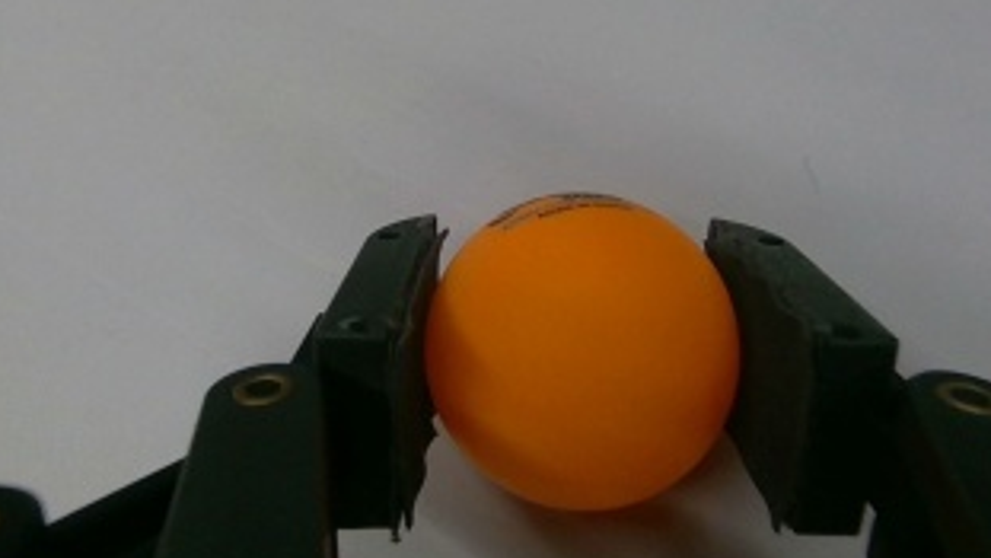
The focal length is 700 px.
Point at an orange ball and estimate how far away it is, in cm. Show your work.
Position in the image: (581, 339)
Opposite edges: (581, 196), (581, 508)
Size in the image = 508 - 196 = 312 px
Physical size ≈ 3.3 cm
Distance = focal length * physical size / size in the image = 700 * 3.3 / 312 = 7.4 cm
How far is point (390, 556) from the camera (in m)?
0.098
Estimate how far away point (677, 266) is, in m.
0.073
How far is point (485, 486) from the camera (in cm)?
10.2
